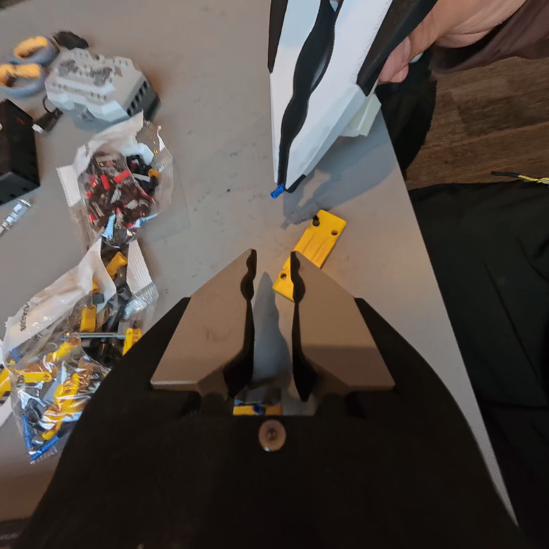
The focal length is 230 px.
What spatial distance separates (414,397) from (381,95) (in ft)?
0.766

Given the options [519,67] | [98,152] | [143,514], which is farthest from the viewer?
[519,67]

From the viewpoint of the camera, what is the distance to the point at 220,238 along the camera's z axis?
0.649ft

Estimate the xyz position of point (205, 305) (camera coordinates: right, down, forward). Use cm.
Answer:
(-2.7, 1.2, 9.0)

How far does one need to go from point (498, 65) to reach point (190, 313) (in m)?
1.528

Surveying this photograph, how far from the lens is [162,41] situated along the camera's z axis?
26.6 centimetres

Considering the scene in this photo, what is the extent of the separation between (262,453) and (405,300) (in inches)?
5.93

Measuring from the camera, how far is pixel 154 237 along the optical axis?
209 mm

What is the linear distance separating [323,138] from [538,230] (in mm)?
267

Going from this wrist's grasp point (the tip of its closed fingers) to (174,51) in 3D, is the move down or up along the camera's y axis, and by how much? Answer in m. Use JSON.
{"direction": "up", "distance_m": 0.236}

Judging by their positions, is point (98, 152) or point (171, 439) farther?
point (98, 152)

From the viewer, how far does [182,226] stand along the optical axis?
8.14 inches

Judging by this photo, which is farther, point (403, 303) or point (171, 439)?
point (403, 303)

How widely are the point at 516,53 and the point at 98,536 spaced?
0.332m

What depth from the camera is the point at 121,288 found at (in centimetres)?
19.3

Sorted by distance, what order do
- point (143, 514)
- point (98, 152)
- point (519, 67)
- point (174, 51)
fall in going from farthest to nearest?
point (519, 67)
point (174, 51)
point (98, 152)
point (143, 514)

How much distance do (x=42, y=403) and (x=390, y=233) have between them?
0.900 ft

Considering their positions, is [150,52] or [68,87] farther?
[150,52]

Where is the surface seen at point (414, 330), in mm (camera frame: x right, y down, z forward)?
(95, 38, 157)

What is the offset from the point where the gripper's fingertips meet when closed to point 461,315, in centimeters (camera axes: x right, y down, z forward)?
(20.3, 5.9, 9.8)

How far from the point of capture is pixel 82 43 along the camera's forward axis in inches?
10.79

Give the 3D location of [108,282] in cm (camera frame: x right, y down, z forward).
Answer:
(-13.4, 0.6, 18.6)

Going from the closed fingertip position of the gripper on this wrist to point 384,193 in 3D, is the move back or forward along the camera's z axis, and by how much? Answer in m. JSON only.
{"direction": "forward", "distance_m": 0.031}

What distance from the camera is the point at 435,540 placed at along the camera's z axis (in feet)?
0.123

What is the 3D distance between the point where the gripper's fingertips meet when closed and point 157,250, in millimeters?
116

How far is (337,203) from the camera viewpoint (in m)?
0.188

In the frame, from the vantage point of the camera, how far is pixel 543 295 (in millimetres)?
227
